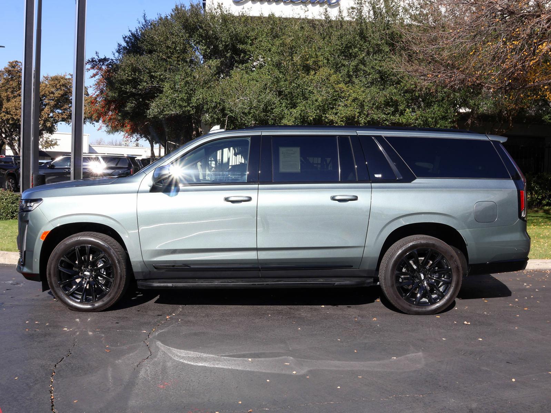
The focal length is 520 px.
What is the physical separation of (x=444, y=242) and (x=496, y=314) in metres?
0.98

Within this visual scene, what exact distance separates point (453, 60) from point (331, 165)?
9.78 meters

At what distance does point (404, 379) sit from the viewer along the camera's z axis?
3.91 m

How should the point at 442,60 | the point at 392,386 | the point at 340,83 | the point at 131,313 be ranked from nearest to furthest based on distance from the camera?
1. the point at 392,386
2. the point at 131,313
3. the point at 442,60
4. the point at 340,83

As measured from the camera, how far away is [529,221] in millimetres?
14789

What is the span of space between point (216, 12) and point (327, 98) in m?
7.11

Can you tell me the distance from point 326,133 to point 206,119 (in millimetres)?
12467

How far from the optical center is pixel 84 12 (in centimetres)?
1180

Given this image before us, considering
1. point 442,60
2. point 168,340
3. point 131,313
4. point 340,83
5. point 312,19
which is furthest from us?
point 312,19

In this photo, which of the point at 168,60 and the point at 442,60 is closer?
the point at 442,60

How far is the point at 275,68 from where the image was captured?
17156mm

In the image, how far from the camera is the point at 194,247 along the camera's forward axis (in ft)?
17.7

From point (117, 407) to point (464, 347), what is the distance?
3.01m

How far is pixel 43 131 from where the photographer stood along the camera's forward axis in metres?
54.1

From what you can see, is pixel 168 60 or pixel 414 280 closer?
pixel 414 280

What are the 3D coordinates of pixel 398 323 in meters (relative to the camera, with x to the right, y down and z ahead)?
(1.28, 1.22, 5.37)

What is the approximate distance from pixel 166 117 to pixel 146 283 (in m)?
18.3

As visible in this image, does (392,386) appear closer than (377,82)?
Yes

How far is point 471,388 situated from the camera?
149 inches

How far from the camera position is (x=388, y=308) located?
19.5 ft

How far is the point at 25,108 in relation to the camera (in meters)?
12.3

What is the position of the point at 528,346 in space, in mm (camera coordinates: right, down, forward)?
(2295, 1272, 4691)

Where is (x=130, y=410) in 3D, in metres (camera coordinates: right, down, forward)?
(-0.95, 1.33, 3.38)
